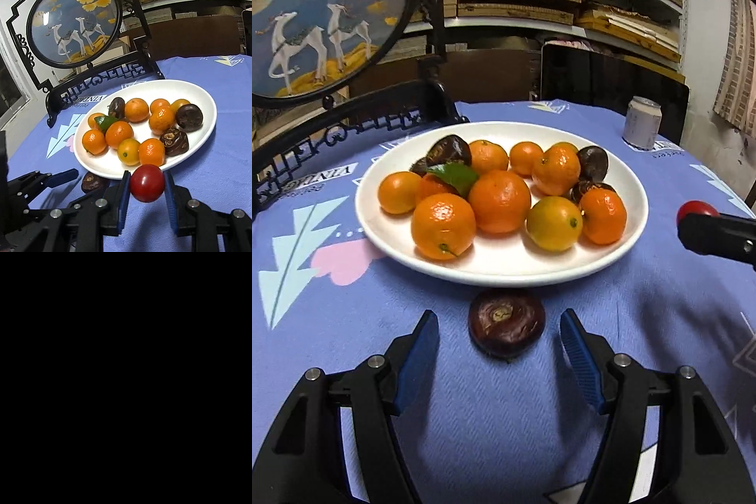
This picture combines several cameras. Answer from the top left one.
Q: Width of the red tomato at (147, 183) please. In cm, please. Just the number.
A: 2.6
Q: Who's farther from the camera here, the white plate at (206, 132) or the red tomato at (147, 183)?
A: white plate
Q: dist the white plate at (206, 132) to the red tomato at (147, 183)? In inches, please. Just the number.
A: 4.6
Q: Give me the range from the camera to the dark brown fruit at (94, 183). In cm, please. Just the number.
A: 19.2
